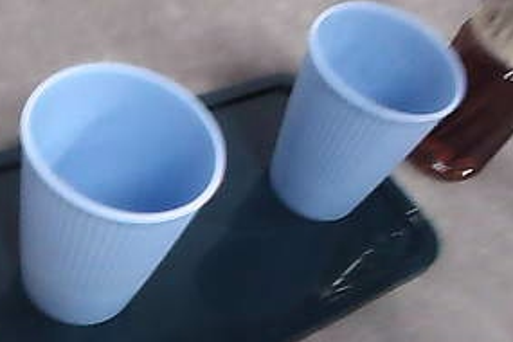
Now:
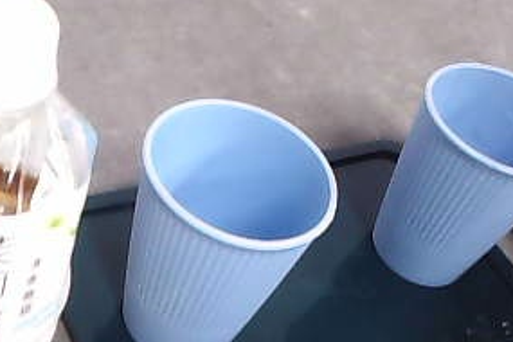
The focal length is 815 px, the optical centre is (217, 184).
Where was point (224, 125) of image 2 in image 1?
[104, 92]
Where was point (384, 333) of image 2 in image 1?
[283, 272]
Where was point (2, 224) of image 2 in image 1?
out of view
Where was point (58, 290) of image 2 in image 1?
out of view
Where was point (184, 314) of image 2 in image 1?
[80, 282]
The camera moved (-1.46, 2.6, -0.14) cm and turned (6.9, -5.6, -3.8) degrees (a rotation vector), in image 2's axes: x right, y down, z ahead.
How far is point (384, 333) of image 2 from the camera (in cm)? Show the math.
Match in image 1: (283, 272)
Lens distortion: small
Corrected for the turn = (283, 272) rotated by (-6.9, 5.6, 3.8) degrees = (357, 382)
Shift in y = 382 - 333 = 49 px
Pixels from centre = 382 - 184 = 198 px
Depth = (focal length * move down - pixels from centre * move ahead) / shift = (815 * 2.6 - 198 * (-0.14)) / 49 = (2119 - (-27.72)) / 49 = 2146.72 / 49 = 43.8 cm
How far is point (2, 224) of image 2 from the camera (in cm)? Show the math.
Match in image 1: out of view, so can't triangulate
Depth by eye ~ 21.2 cm
